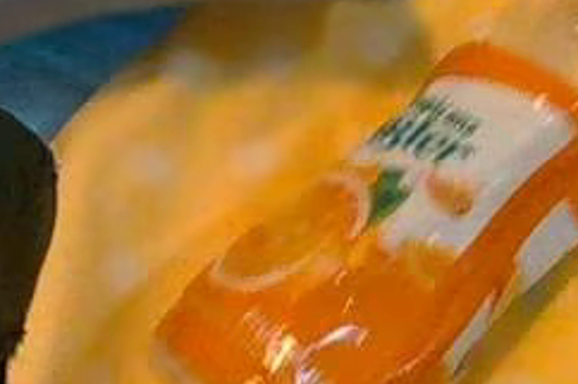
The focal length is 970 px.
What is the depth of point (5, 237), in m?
0.09
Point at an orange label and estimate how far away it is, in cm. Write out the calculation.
Location: (330, 332)
Opposite edges: (311, 186), (484, 332)
Size in the image = √((484 − 311)² + (332 − 186)²) = 226 px
Physical size ≈ 4.8 cm
Depth = focal length × physical size / size in the image = 970 × 4.8 / 226 = 20.6 cm
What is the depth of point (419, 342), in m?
0.19
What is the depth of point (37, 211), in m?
0.10
